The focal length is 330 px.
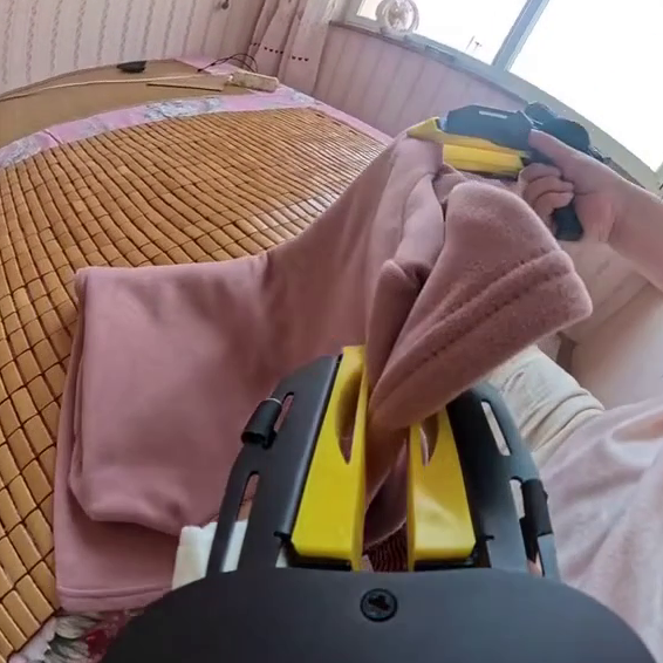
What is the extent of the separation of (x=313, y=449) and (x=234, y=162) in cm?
74.8

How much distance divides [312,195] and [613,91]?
1625mm

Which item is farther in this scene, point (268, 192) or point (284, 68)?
point (284, 68)

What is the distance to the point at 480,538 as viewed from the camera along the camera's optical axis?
0.182 feet

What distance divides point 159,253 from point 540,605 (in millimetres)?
508

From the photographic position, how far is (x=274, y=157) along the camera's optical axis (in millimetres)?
737

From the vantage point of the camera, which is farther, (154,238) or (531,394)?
(154,238)

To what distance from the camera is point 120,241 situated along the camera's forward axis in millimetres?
427

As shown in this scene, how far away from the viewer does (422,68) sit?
1.376 meters

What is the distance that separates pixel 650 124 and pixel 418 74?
1213 millimetres

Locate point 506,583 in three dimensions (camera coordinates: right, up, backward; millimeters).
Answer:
(29, -44, -42)

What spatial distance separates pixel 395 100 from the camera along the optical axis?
1.544 m

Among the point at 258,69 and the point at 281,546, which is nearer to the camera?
the point at 281,546

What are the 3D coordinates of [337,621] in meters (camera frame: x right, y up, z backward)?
(-0.001, -0.047, -0.042)

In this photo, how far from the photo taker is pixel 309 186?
0.672 m

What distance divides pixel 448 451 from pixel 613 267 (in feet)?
5.468

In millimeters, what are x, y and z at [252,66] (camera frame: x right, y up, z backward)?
(-551, 1592, -1637)

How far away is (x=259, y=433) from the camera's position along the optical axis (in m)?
0.085

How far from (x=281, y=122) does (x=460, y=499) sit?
113.1 centimetres

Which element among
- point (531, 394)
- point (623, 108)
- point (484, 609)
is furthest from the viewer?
point (623, 108)

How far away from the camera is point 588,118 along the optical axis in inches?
42.54

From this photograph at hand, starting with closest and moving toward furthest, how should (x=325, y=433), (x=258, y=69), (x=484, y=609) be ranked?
(x=484, y=609) → (x=325, y=433) → (x=258, y=69)

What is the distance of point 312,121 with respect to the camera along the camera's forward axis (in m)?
1.017
